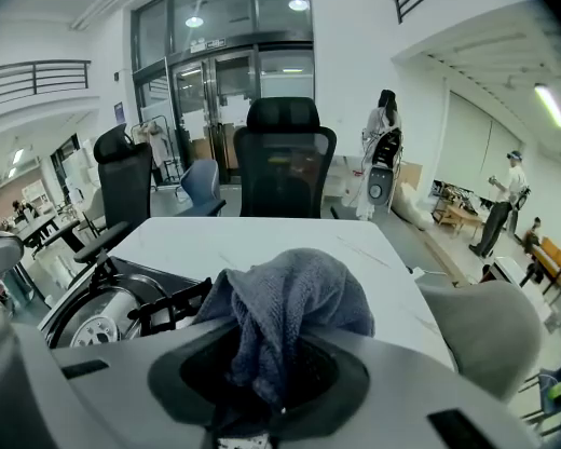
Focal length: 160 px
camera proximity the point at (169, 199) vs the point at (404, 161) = point at (404, 161)
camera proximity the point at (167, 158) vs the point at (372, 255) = point at (372, 255)
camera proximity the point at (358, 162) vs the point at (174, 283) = point at (174, 283)
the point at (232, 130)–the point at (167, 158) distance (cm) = 150
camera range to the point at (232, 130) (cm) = 268
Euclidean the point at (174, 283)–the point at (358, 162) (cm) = 265
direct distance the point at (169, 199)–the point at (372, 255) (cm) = 349
